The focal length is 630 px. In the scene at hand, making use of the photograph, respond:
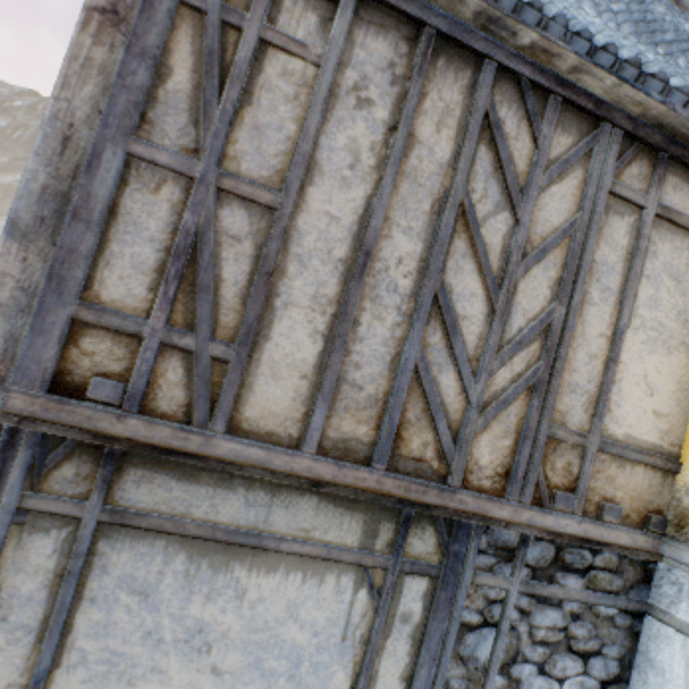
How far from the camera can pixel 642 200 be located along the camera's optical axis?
171 inches

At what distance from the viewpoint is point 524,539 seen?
4.74 meters

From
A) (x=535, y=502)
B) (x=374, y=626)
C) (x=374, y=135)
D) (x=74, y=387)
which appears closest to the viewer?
(x=74, y=387)

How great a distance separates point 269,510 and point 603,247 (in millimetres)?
2940

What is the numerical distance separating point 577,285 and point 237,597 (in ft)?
10.1

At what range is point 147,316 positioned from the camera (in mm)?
3567

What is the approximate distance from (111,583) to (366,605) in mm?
1648

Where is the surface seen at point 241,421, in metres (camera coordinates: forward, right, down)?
(3.68, -0.55, 0.44)

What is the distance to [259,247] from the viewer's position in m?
3.71

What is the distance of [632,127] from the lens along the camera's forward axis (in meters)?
4.31

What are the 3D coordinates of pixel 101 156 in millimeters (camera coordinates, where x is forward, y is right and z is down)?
(3484, -1213, -960)

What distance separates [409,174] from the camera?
3942mm

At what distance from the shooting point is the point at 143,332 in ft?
11.6

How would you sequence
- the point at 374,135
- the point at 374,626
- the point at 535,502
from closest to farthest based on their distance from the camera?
the point at 374,135, the point at 535,502, the point at 374,626

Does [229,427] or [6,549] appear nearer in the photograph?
[229,427]

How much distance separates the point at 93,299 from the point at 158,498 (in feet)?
4.46

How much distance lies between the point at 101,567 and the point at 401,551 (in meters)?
1.91

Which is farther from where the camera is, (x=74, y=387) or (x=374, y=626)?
(x=374, y=626)

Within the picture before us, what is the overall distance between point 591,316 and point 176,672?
3.59m

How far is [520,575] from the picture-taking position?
4727mm

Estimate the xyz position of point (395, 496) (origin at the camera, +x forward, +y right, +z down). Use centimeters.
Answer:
(385, 33, 93)

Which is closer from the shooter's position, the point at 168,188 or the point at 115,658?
the point at 168,188

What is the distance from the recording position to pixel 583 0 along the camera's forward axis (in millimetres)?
5156
